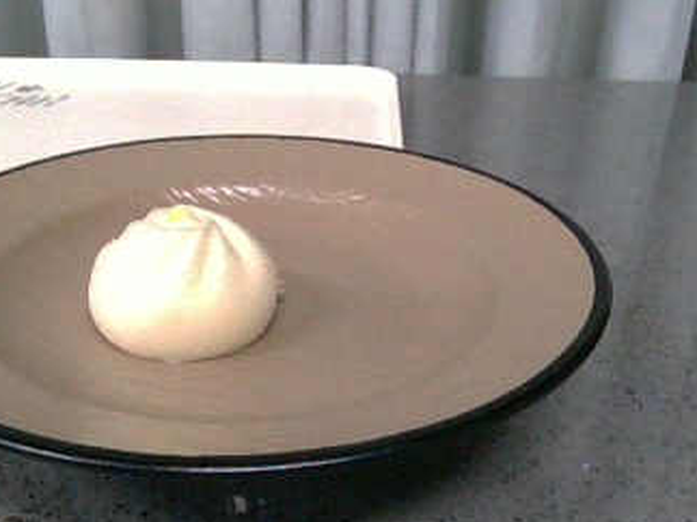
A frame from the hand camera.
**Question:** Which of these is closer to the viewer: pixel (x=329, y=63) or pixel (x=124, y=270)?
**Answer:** pixel (x=124, y=270)

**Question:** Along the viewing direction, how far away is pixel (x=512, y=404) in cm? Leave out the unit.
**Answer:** 20.3

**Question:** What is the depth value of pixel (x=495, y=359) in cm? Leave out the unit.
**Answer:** 23.2

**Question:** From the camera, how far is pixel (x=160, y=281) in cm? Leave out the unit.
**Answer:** 24.5

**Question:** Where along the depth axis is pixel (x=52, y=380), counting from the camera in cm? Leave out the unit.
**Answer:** 25.4

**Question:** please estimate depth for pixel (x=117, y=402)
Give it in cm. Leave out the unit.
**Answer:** 25.3

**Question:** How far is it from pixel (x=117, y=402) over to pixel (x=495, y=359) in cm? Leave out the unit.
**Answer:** 11.2

